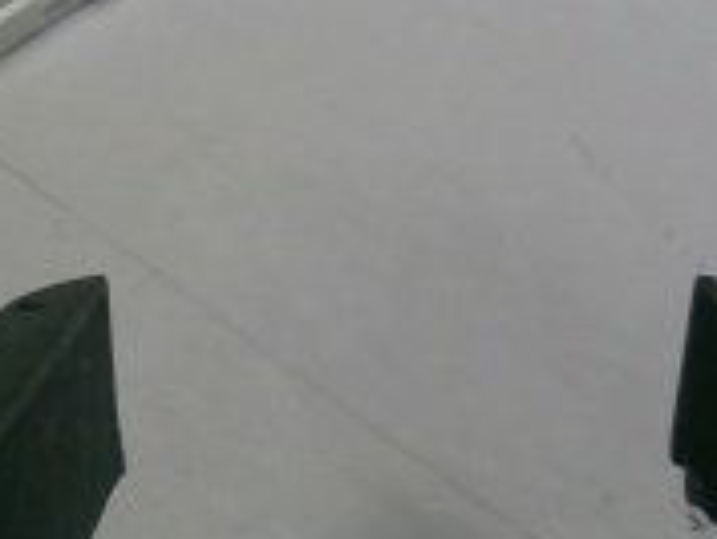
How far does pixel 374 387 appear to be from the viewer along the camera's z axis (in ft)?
0.521

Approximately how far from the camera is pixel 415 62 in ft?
0.714

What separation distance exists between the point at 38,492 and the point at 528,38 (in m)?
0.184

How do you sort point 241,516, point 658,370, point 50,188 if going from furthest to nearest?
point 50,188
point 658,370
point 241,516

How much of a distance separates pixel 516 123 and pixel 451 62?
0.026 meters

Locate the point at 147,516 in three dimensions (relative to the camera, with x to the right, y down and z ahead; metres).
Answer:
(-0.034, 0.040, 0.141)

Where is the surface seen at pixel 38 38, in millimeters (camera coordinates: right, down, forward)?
(-81, -58, 219)

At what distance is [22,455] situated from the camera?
2.75 inches

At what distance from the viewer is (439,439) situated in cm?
15.3

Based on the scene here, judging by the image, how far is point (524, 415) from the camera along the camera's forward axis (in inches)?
6.17

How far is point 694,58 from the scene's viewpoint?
0.223 m

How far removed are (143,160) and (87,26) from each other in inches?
2.11

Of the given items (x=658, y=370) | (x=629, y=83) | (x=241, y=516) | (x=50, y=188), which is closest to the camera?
(x=241, y=516)

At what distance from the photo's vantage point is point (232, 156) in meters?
0.195

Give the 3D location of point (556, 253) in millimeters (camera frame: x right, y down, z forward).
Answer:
(40, -3, 181)

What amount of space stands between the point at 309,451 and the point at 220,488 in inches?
0.64

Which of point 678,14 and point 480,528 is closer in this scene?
point 480,528

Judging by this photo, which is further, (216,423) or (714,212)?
(714,212)

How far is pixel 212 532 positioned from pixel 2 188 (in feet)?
0.302

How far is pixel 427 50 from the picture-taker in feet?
0.725

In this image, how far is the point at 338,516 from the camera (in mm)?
143

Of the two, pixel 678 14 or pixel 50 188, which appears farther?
pixel 678 14

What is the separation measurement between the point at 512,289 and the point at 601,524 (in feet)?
0.160
